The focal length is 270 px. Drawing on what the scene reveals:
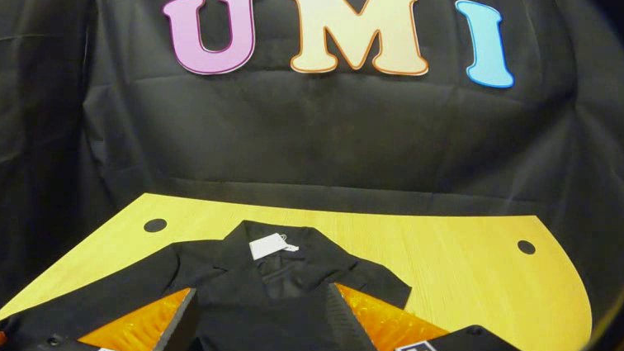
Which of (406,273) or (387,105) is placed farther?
(387,105)

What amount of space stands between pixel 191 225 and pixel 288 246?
0.735ft

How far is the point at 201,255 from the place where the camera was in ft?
1.422

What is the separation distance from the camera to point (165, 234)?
0.495m

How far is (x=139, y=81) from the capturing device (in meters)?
0.694

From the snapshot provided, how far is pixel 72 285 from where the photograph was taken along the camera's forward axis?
0.295 m

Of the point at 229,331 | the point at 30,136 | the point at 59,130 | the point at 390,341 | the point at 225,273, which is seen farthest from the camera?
the point at 59,130

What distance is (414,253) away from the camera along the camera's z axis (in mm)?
474

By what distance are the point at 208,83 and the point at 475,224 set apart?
813 mm

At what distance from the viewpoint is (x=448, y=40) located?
22.77 inches

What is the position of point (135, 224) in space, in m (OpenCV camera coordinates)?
(-0.400, 0.122, 0.520)

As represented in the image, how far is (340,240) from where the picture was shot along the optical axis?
20.26 inches

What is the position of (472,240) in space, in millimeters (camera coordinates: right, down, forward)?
(356, 145, 500)

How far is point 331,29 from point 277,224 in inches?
22.07

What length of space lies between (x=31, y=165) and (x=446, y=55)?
122.9cm

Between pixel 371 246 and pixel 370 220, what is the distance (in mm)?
99

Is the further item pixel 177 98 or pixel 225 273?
pixel 177 98

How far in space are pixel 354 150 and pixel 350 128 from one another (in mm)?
71

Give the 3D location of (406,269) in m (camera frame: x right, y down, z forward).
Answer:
(0.174, 0.179, 0.433)

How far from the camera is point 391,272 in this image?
41.4 centimetres

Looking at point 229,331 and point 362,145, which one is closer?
point 229,331

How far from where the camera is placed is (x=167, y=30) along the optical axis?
0.620 meters

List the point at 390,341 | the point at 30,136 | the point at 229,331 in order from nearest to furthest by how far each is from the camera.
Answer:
the point at 390,341 → the point at 229,331 → the point at 30,136
